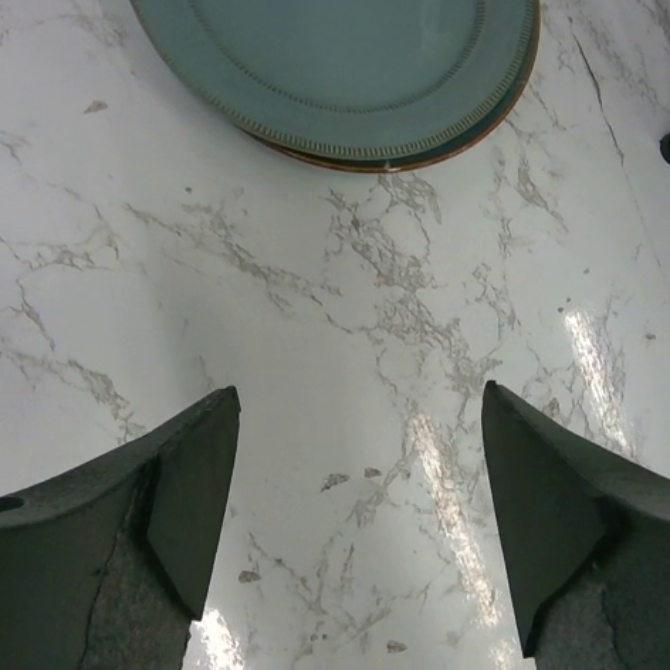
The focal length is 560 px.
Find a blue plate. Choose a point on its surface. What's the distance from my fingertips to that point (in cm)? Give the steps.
Where the fingertips would meet: pixel (358, 400), depth: about 14.9 cm
Blue plate: pixel (361, 74), depth: about 29.5 cm
Forward = object depth - fingertip depth = 29.5 - 14.9 = 14.6 cm
Right of the fingertips: about 0.0 cm
Down from the fingertips: about -15.5 cm
Distance = sqrt(forward^2 + right^2 + down^2) = sqrt(14.6^2 + 0.0^2 + (-15.5)^2) = 21.3 cm
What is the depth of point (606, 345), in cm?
33.7
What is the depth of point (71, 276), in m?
0.273
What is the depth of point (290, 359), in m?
0.292
